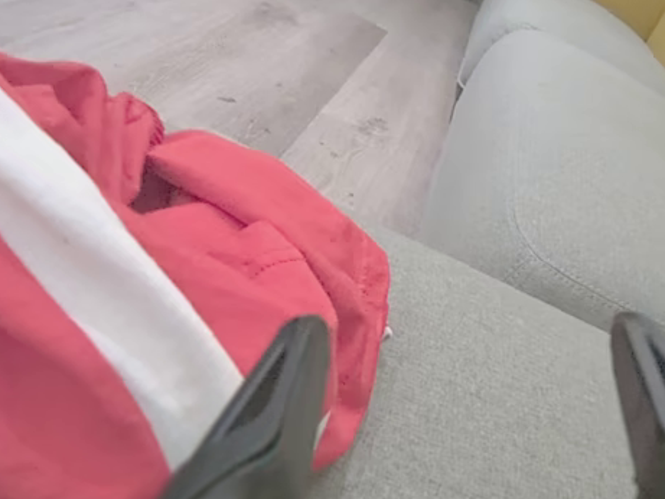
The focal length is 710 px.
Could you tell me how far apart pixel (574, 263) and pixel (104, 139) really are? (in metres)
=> 0.474 metres
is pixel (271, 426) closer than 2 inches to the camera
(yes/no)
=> No.
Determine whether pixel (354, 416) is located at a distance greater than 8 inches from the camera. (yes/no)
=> Yes.
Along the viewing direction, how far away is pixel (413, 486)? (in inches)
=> Estimated at 10.4 inches.
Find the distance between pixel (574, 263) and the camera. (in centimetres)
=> Estimated at 61.2 centimetres.
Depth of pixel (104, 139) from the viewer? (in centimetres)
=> I'd estimate 23.9 centimetres.
